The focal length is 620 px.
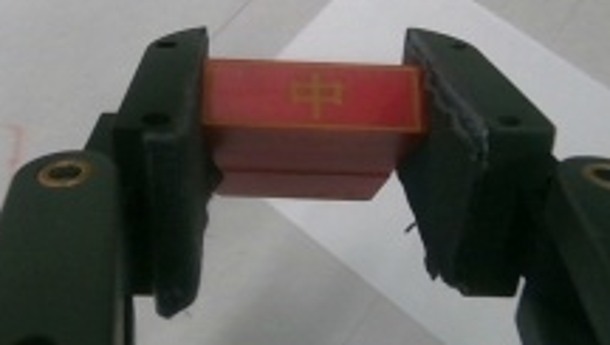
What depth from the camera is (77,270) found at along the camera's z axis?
61 mm

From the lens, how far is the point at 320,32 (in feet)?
0.685

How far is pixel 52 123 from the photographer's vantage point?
0.608ft

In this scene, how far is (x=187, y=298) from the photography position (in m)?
0.091

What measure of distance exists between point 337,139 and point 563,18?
0.158 metres

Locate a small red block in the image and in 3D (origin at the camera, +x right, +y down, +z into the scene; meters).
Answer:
(312, 103), at (0.001, -0.011, 0.100)

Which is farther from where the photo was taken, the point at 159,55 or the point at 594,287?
the point at 159,55

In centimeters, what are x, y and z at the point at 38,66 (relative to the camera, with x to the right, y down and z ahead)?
(-8.7, -3.4, 19.2)

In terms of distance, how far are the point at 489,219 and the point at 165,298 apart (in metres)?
0.048

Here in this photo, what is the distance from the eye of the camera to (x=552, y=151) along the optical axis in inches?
3.29

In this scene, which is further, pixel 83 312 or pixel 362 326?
pixel 362 326

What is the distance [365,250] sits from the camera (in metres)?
0.182

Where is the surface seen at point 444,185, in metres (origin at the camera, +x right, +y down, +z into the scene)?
(0.021, 0.002, 0.094)

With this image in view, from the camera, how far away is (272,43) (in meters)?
0.205

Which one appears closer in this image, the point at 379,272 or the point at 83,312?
the point at 83,312

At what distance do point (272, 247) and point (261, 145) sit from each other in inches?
3.15

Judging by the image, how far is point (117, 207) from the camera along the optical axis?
0.071 m

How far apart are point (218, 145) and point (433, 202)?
0.036m
